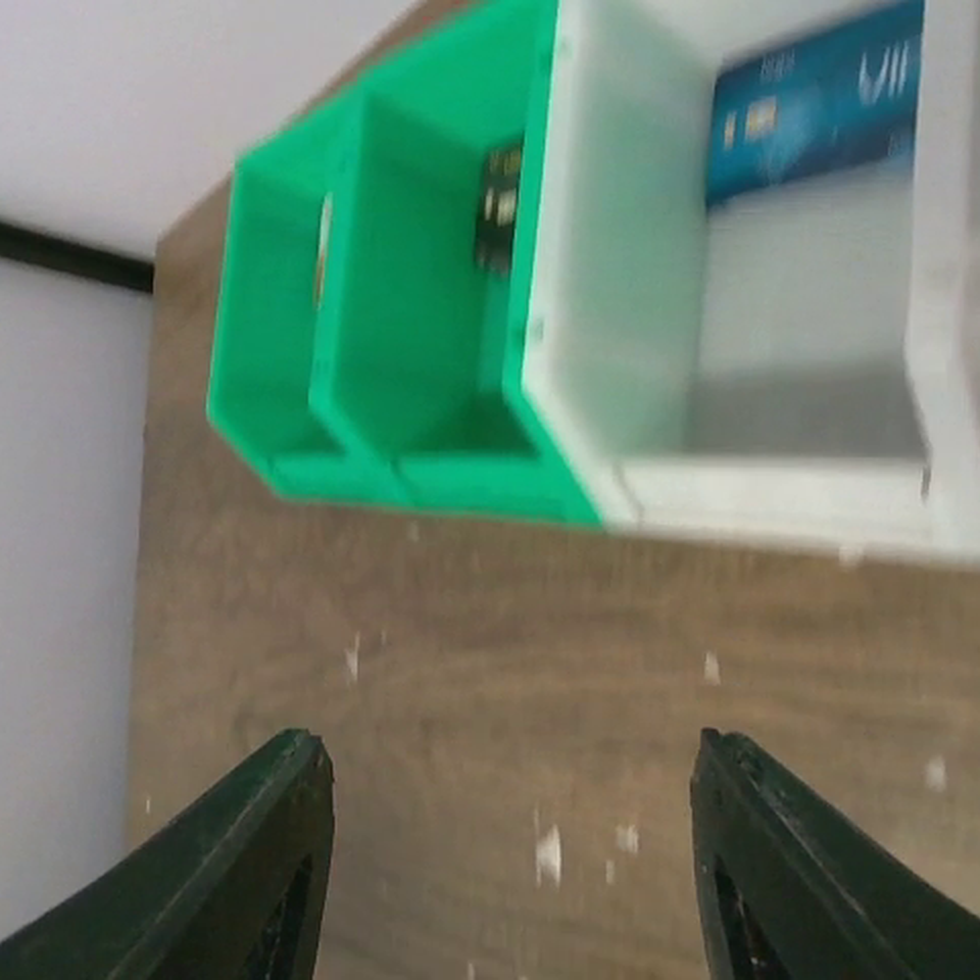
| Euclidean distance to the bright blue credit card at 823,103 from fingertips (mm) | 244 |
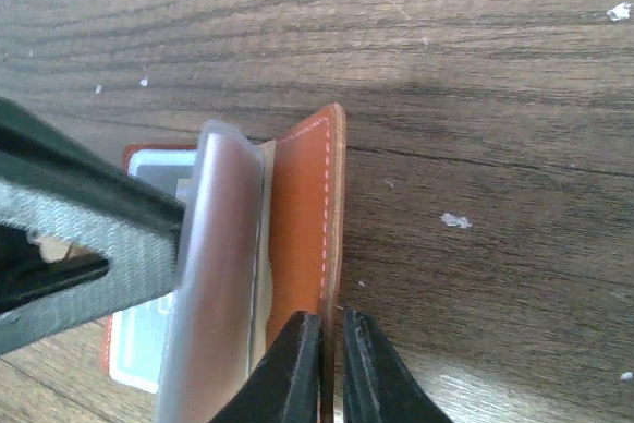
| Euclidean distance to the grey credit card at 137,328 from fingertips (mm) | 116 |
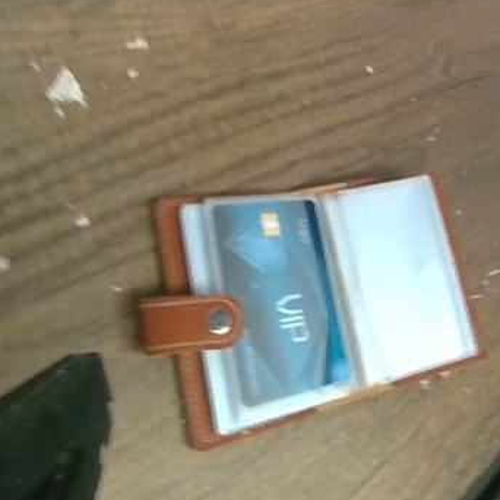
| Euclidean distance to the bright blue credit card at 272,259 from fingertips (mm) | 166 |
